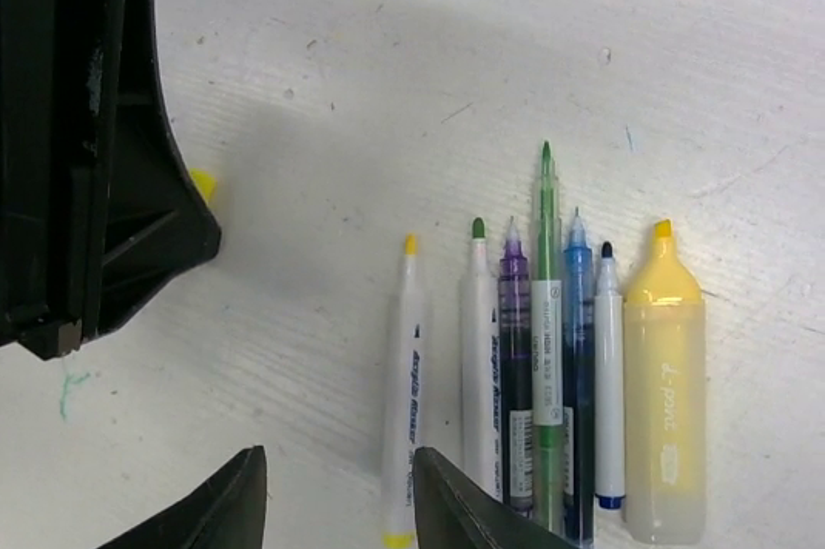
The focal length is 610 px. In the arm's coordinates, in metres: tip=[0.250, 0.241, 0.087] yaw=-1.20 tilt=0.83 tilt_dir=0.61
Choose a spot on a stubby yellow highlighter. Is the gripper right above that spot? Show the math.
Stubby yellow highlighter: at (663, 400)
Going straight down, the gripper lands at: (391, 397)
Error right in the picture ~ 0.089 m
Error up in the picture ~ 0.003 m
Picture right, in the arm's axes = (cos(yaw), sin(yaw)) = (cos(-1.20), sin(-1.20)) = (0.362, -0.932)
Picture up, in the arm's axes = (-sin(yaw), cos(yaw)) = (0.932, 0.362)
Move = error right * picture right + error up * picture up = 0.089 * (0.362, -0.932) + 0.003 * (0.932, 0.362) = (0.035, -0.082) m
New position = tip + move = (0.250, 0.241) + (0.035, -0.082) = (0.285, 0.159) m
Distance to move = sqrt(0.035**2 + (-0.082)**2) = 0.089 m
Lined up (within 0.02 m)? 0.089 >= 0.02, so no
